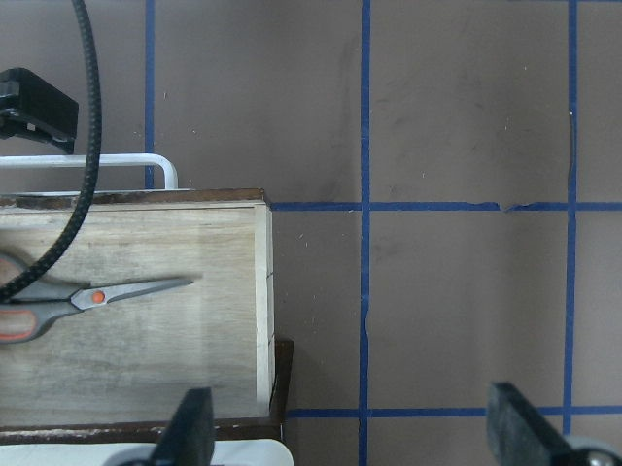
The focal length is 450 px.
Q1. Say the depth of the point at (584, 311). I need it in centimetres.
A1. Estimated at 51.4 cm.

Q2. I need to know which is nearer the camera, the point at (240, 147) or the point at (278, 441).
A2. Pretty sure it's the point at (278, 441).

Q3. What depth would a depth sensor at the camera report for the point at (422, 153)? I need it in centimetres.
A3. I'd say 50.4 cm.

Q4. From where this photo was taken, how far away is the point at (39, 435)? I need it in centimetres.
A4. Roughly 32.2 cm from the viewpoint.

